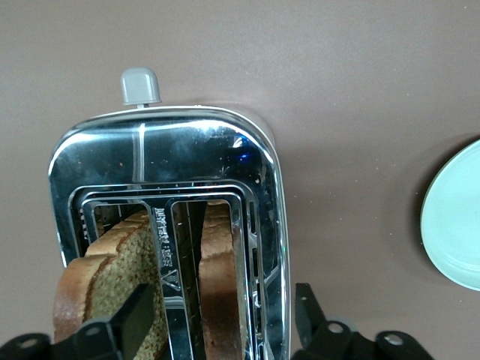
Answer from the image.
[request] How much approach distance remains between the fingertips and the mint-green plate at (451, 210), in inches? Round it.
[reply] 7 inches
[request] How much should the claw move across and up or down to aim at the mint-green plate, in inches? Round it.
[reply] Right by 10 inches, then up by 1 inch
